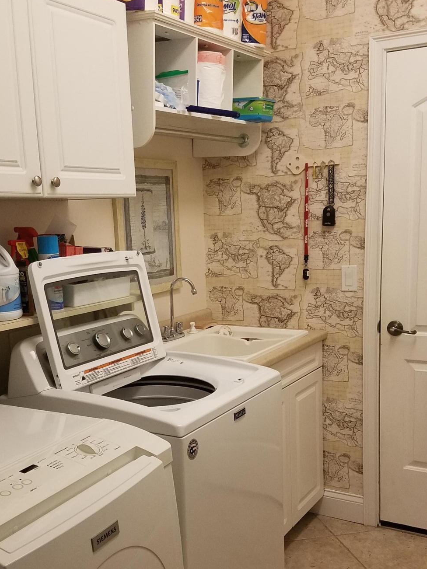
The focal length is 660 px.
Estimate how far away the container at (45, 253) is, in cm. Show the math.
Edge pixels: (47, 234), (53, 310)
True size ≈ 24.7 cm
Size in the image = √((53 − 47)² + (310 − 234)²) = 76 px
Depth = focal length × true size ÷ size in the image = 660 × 24.7 ÷ 76 = 214.5 cm
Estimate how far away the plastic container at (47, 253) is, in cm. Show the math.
Edge pixels: (47, 235), (53, 310)
True size ≈ 24.7 cm
Size in the image = √((53 − 47)² + (310 − 235)²) = 75 px
Depth = focal length × true size ÷ size in the image = 660 × 24.7 ÷ 75 = 217.4 cm
